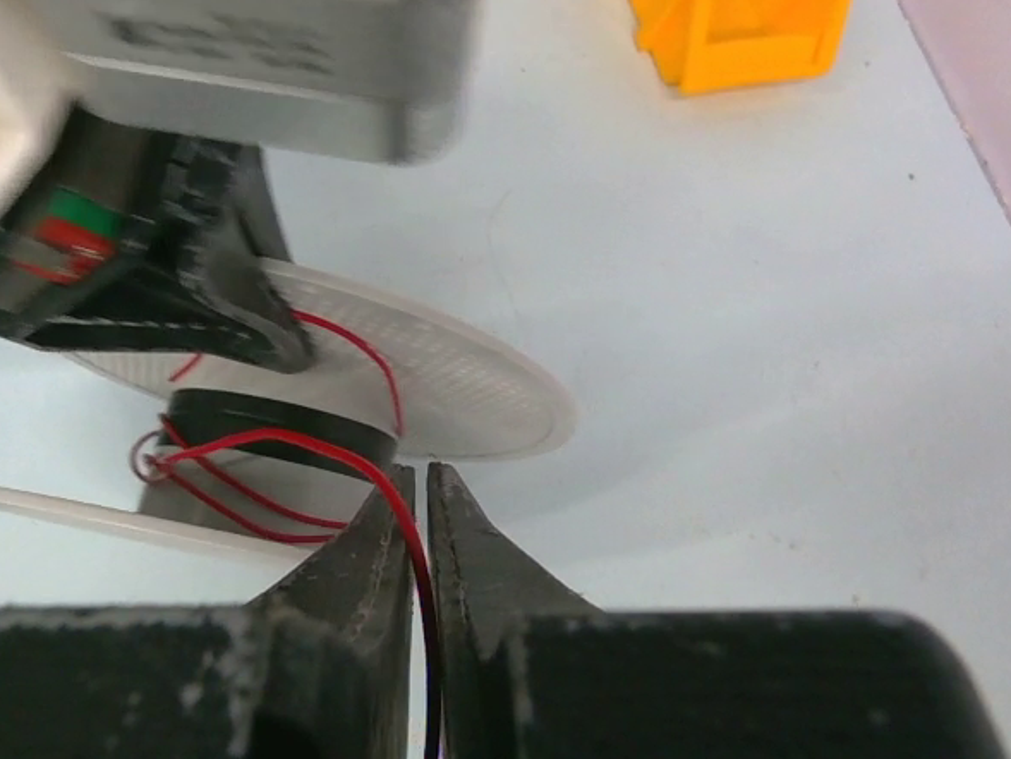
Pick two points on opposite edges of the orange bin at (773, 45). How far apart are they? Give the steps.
Actual span ≈ 13.4 cm
Opposite edges: (637, 35), (841, 35)
Span in pixels = 841 - 637 = 204 px
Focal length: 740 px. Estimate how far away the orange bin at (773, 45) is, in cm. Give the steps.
Distance from the camera = focal length × actual span / span in pixels = 740 × 13.4 / 204 = 48.6 cm
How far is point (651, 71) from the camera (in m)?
0.512
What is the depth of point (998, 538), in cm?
45.8
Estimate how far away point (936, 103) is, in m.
0.558
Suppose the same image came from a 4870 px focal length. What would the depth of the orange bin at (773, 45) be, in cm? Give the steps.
Distance from the camera = focal length × actual span / span in pixels = 4870 × 13.4 / 204 = 319.9 cm
